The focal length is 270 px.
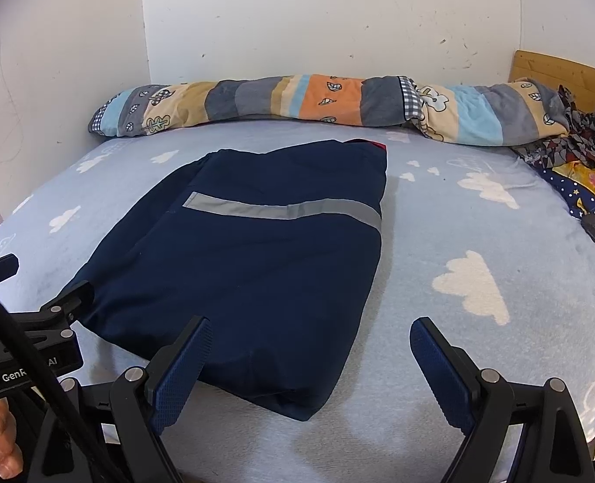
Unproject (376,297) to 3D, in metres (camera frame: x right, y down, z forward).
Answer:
(0.074, 0.052, 0.241)

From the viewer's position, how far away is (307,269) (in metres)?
0.196

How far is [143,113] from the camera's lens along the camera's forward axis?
77.1 centimetres

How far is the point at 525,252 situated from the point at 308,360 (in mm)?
324

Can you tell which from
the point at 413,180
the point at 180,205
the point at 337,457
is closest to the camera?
the point at 337,457

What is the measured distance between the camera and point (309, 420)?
164 mm

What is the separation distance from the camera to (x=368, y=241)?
0.741 ft

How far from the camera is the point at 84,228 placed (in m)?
0.370

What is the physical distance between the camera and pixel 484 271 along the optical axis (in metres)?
0.247

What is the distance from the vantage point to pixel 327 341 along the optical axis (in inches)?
6.25

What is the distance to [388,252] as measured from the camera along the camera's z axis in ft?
0.942

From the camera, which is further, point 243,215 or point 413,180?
point 413,180

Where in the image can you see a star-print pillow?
(568,191)

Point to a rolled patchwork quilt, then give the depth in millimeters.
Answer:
(316,106), 674 millimeters

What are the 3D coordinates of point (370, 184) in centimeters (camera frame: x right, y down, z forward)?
(8.2, -6.5, 29.0)

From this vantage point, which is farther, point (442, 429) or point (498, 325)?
point (498, 325)

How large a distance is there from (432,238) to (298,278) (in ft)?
0.658

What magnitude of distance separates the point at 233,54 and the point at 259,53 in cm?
12.9

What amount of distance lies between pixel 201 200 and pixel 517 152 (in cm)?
82.6
